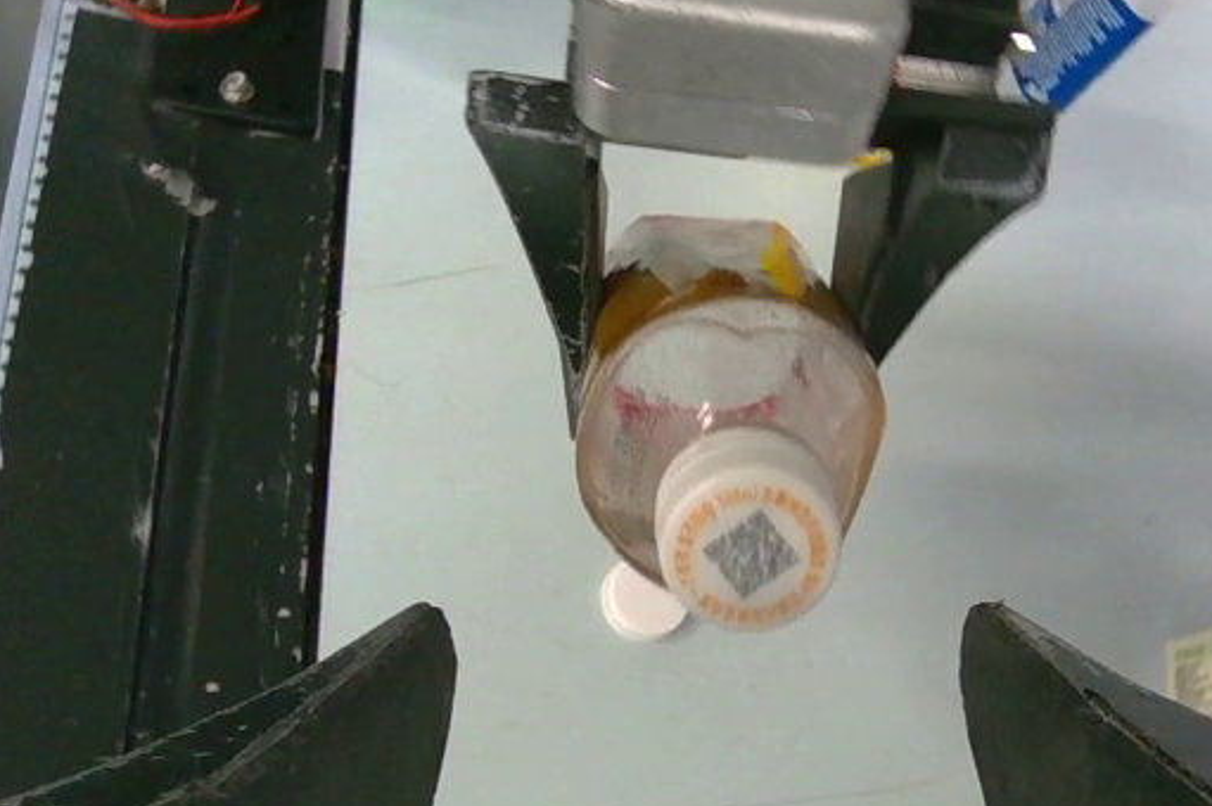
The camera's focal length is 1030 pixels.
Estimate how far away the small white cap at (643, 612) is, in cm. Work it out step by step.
Real span ≈ 3.9 cm
Opposite edges: (601, 583), (671, 632)
Span in pixels = √((671 − 601)² + (632 − 583)²) = 85 px
Distance = focal length × real span / span in pixels = 1030 × 3.9 / 85 = 47.3 cm
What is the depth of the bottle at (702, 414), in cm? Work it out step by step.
Real span ≈ 5.8 cm
Opposite edges: (585, 388), (874, 453)
Span in pixels = √((874 − 585)² + (453 − 388)²) = 296 px
Distance = focal length × real span / span in pixels = 1030 × 5.8 / 296 = 20.2 cm
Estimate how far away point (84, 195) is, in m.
0.433
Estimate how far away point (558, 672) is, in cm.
45.0
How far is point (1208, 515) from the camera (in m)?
0.619
